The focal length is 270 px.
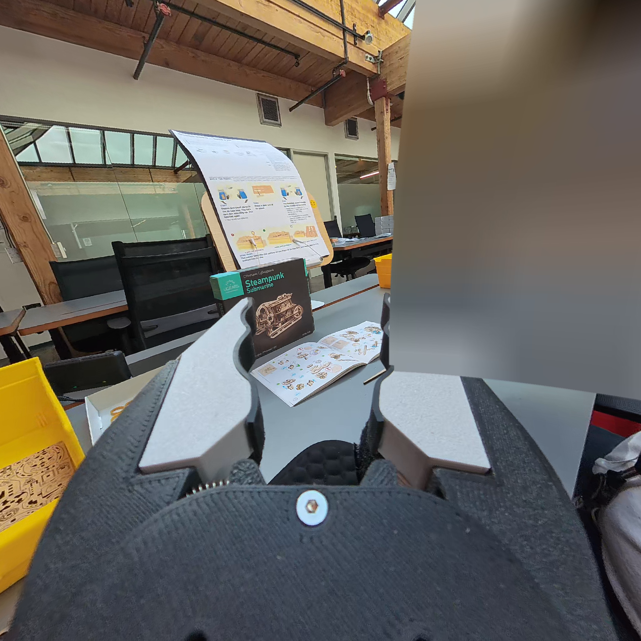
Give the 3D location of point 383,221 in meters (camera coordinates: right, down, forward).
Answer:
(0.852, -1.329, 3.623)

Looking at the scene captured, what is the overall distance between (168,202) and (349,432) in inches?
178.39

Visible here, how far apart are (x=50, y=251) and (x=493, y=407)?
2.969 metres

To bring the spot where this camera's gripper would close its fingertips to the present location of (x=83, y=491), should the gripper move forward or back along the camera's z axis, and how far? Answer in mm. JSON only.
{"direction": "back", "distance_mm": 96}

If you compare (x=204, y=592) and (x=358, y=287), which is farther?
(x=358, y=287)

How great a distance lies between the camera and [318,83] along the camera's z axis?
482.8cm

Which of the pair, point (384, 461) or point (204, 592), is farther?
point (384, 461)

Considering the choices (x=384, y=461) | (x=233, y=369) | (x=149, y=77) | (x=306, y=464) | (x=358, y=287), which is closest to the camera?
(x=384, y=461)

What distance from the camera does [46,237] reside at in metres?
2.050

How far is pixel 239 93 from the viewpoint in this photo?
161.89 inches

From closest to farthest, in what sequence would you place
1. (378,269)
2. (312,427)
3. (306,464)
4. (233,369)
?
(233,369) < (306,464) < (312,427) < (378,269)

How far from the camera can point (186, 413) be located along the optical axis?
7.3cm

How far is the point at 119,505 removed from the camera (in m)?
0.054

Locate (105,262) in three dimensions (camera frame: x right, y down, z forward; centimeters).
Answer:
(-168.9, -45.8, 211.4)

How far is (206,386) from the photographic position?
0.081 metres

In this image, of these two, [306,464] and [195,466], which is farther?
[306,464]

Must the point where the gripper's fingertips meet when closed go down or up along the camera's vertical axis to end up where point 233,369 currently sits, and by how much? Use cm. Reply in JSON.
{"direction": "down", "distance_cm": 3.0}

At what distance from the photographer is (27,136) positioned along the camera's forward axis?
2934 millimetres

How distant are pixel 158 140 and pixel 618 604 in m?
5.028

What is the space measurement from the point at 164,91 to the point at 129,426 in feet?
16.175

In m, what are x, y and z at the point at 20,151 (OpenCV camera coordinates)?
(-3.316, -1.869, 2.973)

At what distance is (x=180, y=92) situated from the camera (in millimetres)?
3589

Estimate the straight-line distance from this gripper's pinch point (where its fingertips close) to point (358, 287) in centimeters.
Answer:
85.5

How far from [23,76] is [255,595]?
4.669m

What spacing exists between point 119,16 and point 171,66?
595 mm

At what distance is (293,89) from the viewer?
4659 millimetres

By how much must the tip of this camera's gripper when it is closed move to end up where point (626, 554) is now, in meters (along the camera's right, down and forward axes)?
(0.274, 0.223, 0.088)
